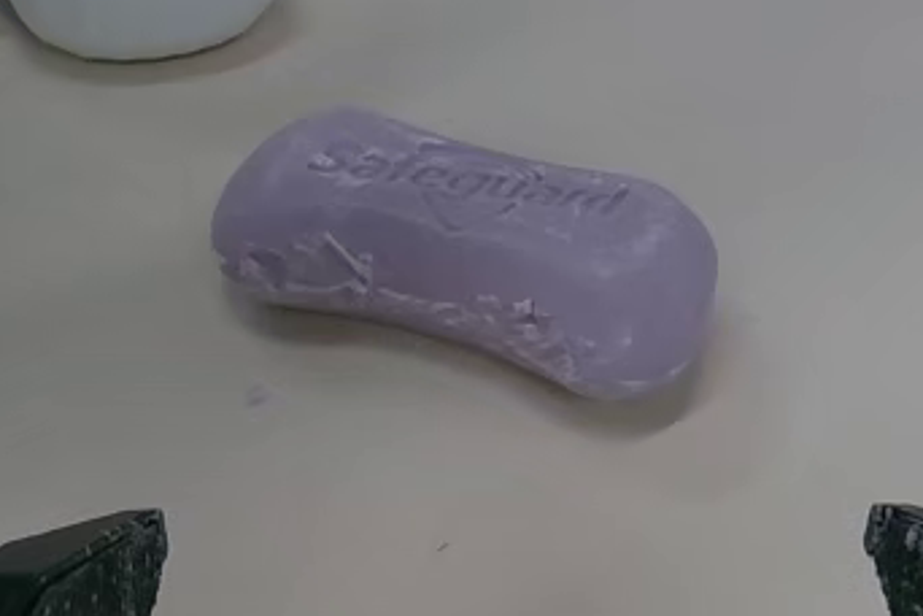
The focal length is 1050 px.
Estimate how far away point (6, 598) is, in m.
0.072
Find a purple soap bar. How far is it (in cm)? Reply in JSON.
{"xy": [573, 274], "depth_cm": 16.0}
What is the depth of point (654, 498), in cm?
17.0
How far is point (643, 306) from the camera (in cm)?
15.9
